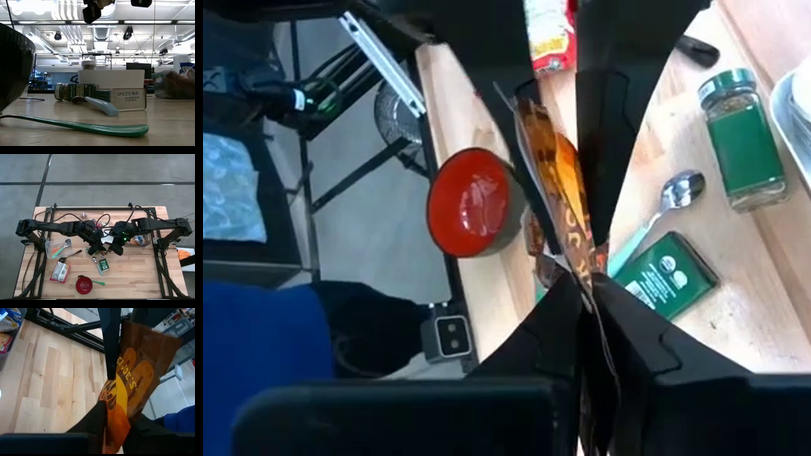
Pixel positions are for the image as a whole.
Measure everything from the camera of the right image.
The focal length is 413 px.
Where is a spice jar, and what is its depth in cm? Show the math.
Location: (742, 151)
Endpoints: (722, 71), (761, 204)
Size in the image = √((761 − 722)² + (204 − 71)²) = 139 px
Actual size ≈ 11.1 cm
Depth = focal length × actual size / size in the image = 413 × 11.1 / 139 = 33.0 cm
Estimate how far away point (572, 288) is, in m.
0.10
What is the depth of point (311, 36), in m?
2.57
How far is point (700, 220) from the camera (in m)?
0.36
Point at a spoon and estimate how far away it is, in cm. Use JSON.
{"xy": [681, 190], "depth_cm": 36.2}
